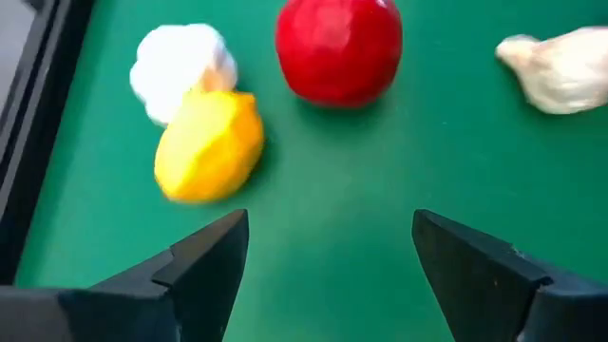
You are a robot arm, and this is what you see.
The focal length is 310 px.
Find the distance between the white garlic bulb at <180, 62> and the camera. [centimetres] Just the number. 16.9
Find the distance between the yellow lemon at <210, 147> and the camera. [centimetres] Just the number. 15.7
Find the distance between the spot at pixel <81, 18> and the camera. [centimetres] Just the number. 23.9
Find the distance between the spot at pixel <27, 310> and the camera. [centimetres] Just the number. 3.5
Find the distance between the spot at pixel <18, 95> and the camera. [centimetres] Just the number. 21.3
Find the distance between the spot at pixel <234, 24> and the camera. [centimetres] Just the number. 22.9
